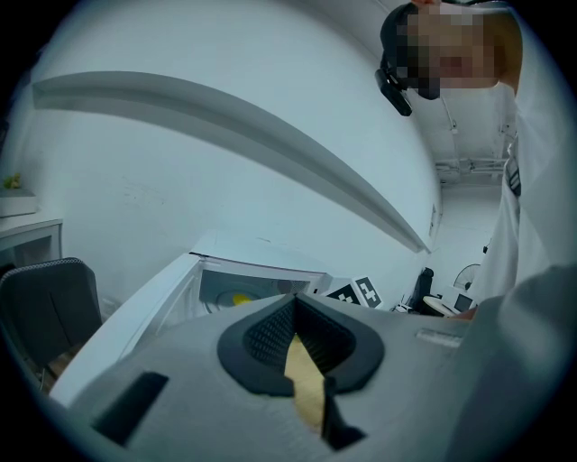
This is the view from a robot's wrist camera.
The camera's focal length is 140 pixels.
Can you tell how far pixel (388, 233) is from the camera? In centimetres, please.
124.5
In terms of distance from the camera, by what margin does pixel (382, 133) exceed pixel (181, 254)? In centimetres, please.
29.9
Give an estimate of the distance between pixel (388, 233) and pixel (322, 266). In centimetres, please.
120.4
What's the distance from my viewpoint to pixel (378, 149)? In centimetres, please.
78.4
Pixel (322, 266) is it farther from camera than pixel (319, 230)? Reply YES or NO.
NO
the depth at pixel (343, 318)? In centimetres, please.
6.8
